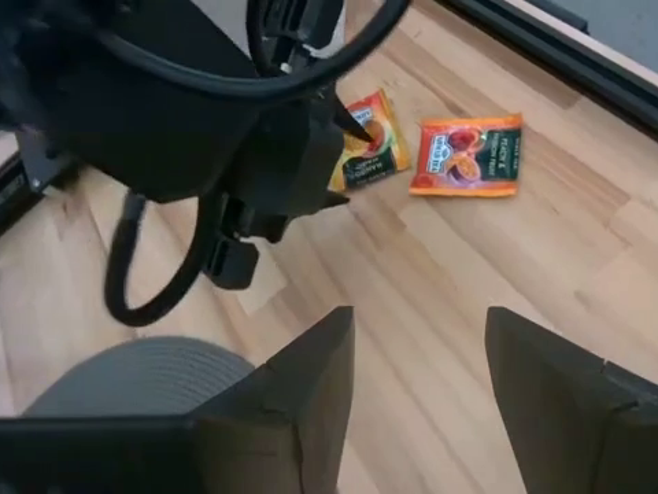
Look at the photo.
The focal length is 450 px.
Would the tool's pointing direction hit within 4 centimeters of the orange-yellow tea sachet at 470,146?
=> No
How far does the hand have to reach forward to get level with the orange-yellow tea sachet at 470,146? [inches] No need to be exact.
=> Roughly 9 inches ahead of the tips.
